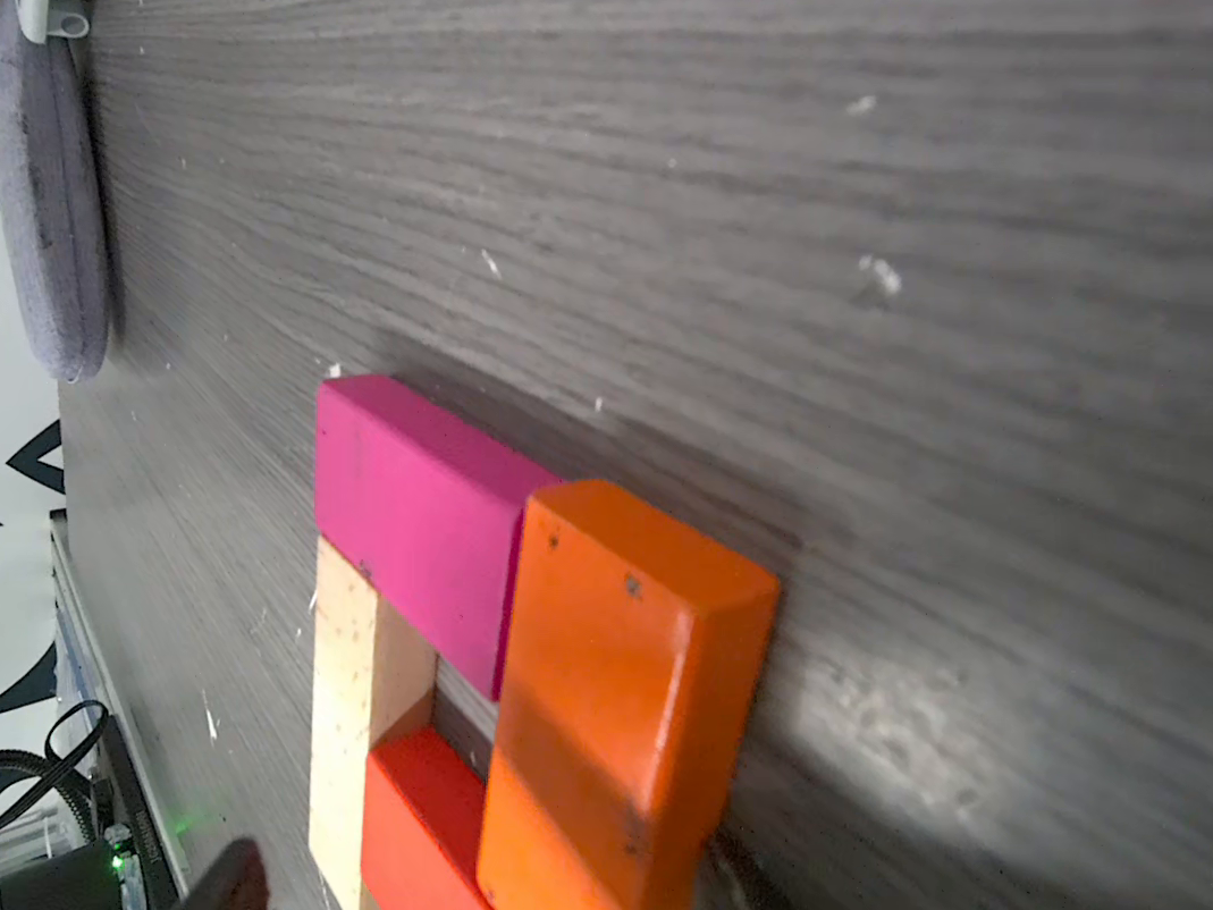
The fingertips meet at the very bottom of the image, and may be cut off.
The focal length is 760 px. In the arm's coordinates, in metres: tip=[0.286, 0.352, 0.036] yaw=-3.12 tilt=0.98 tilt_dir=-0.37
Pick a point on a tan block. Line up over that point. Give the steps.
Tan block: pixel (372, 652)
Where the gripper would land: (547, 849)
Error right in the image ~ -0.050 m
Error up in the image ~ 0.008 m
Image right, in the arm's axes = (cos(yaw), sin(yaw)) = (cos(-3.12), sin(-3.12)) = (-1.000, -0.022)
Image up, in the arm's axes = (-sin(yaw), cos(yaw)) = (0.022, -1.000)
Move = error right * image right + error up * image up = -0.050 * (-1.000, -0.022) + 0.008 * (0.022, -1.000) = (0.050, -0.007) m
New position = tip + move = (0.286, 0.352) + (0.050, -0.007) = (0.336, 0.345) m
Length of the move = sqrt(0.050**2 + (-0.007)**2) = 0.050 m
Lined up already (within 0.02 m)? 0.050 >= 0.02, so no
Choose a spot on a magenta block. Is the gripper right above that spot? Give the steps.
Magenta block: pixel (426, 493)
Where the gripper would land: (547, 849)
Error right in the image ~ -0.027 m
Error up in the image ~ 0.040 m
Image right, in the arm's axes = (cos(yaw), sin(yaw)) = (cos(-3.12), sin(-3.12)) = (-1.000, -0.022)
Image up, in the arm's axes = (-sin(yaw), cos(yaw)) = (0.022, -1.000)
Move = error right * image right + error up * image up = -0.027 * (-1.000, -0.022) + 0.040 * (0.022, -1.000) = (0.028, -0.039) m
New position = tip + move = (0.286, 0.352) + (0.028, -0.039) = (0.314, 0.313) m
Length of the move = sqrt(0.028**2 + (-0.039)**2) = 0.048 m
Lined up (within 0.02 m)? 0.048 >= 0.02, so no
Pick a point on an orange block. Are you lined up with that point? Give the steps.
Orange block: pixel (645, 611)
Where the gripper would land: (547, 849)
Error right in the image ~ 0.016 m
Error up in the image ~ 0.035 m
Image right, in the arm's axes = (cos(yaw), sin(yaw)) = (cos(-3.12), sin(-3.12)) = (-1.000, -0.022)
Image up, in the arm's axes = (-sin(yaw), cos(yaw)) = (0.022, -1.000)
Move = error right * image right + error up * image up = 0.016 * (-1.000, -0.022) + 0.035 * (0.022, -1.000) = (-0.015, -0.035) m
New position = tip + move = (0.286, 0.352) + (-0.015, -0.035) = (0.271, 0.317) m
Length of the move = sqrt((-0.015)**2 + (-0.035)**2) = 0.038 m
Lined up (within 0.02 m)? 0.038 >= 0.02, so no
